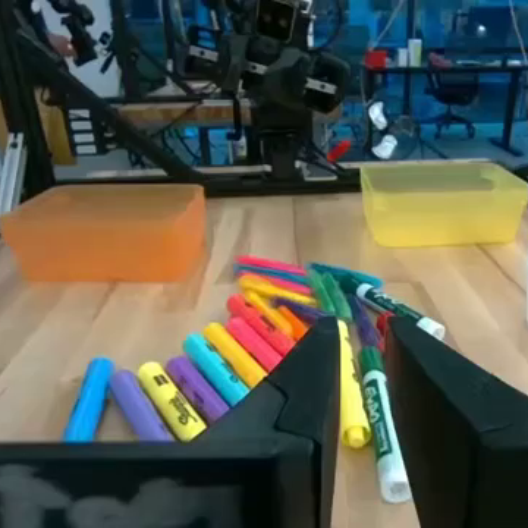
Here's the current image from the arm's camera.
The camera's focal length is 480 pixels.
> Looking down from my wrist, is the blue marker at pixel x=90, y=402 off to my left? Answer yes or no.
Yes.
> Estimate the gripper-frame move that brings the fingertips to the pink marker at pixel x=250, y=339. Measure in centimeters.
Move 6.7 cm left, 12.8 cm down and 22.3 cm forward.
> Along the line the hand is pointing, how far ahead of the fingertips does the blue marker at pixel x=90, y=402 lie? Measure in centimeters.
I'd say 16.2 cm.
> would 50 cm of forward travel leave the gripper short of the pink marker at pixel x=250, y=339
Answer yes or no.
No.
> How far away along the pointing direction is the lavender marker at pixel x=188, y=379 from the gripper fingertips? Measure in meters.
0.182 m forward.
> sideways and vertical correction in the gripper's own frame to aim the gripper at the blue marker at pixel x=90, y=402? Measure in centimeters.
Shift 16.3 cm left and 14.1 cm down.
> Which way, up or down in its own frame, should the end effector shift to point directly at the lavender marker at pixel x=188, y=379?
Move the gripper down.
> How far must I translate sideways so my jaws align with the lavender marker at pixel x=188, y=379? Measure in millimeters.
Estimate: 104 mm left.
